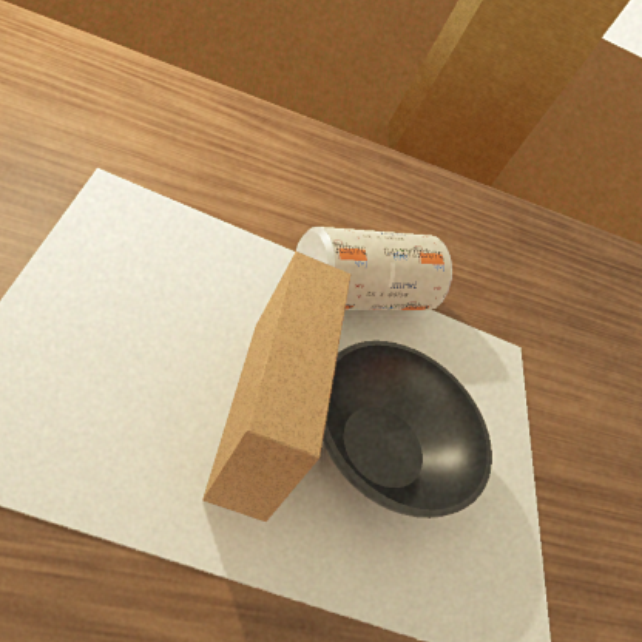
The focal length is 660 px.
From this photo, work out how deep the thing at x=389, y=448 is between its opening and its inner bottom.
Around 3.6 cm.
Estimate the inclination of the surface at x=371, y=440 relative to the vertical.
Around 90°.
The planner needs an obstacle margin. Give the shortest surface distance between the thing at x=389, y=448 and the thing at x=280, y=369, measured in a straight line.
Around 0.5 cm.
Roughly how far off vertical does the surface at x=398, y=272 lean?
Around 47°.
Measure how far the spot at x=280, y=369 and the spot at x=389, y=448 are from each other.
Around 14.0 cm.
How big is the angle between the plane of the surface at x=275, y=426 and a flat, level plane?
Around 0°.
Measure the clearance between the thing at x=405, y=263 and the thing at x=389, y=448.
Around 4.5 cm.
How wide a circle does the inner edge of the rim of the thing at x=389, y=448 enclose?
Around 12.5 cm.
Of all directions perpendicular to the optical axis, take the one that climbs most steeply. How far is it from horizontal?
Around 46°.
